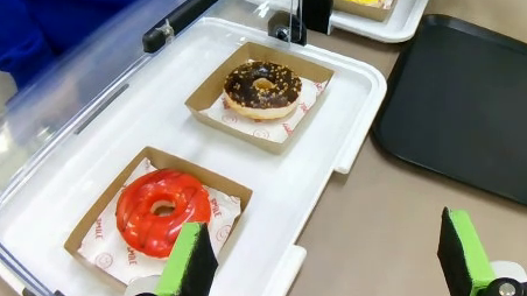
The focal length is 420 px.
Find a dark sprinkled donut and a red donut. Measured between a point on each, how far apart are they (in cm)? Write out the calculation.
Dark sprinkled donut: at (261, 85), depth ~ 50.5 cm
Red donut: at (166, 199), depth ~ 37.8 cm
Offset in the image plane ~ 13.8 cm
Depth offset = 50.5 - 37.8 = 12.7 cm
Total distance = sqrt(offset in the image plane**2 + depth offset**2) = sqrt(13.8**2 + 12.7**2) = 18.8 cm
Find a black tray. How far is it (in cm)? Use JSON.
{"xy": [473, 112], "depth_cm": 53.1}
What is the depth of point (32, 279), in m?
0.235
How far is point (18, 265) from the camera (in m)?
0.222
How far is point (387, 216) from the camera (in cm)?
41.7
